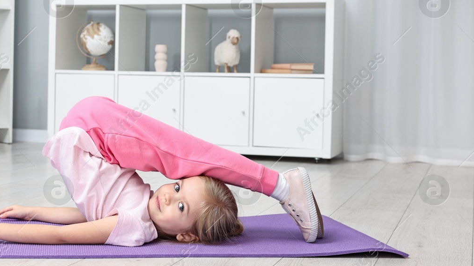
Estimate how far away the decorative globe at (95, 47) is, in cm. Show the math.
Edge pixels: (94, 21), (94, 70)
Physical span ≈ 25.6 cm
Span in pixels = 70 - 21 = 49 px
Focal length ≈ 640 px
Depth = focal length × physical span / span in pixels = 640 × 25.6 / 49 = 334.4 cm
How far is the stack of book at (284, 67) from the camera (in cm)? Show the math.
Edge pixels: (262, 68), (314, 68)
Physical span ≈ 23.6 cm
Span in pixels = 314 - 262 = 52 px
Depth = focal length × physical span / span in pixels = 640 × 23.6 / 52 = 290.5 cm
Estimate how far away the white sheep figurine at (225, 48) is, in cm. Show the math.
Edge pixels: (229, 30), (228, 72)
Physical span ≈ 20.6 cm
Span in pixels = √((229 - 228)² + (72 - 30)²) = 42 px
Depth = focal length × physical span / span in pixels = 640 × 20.6 / 42 = 313.9 cm
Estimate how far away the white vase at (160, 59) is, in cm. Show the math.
Edge pixels: (161, 44), (160, 71)
Physical span ≈ 13.8 cm
Span in pixels = √((161 - 160)² + (71 - 44)²) = 27 px
Depth = focal length × physical span / span in pixels = 640 × 13.8 / 27 = 327.1 cm
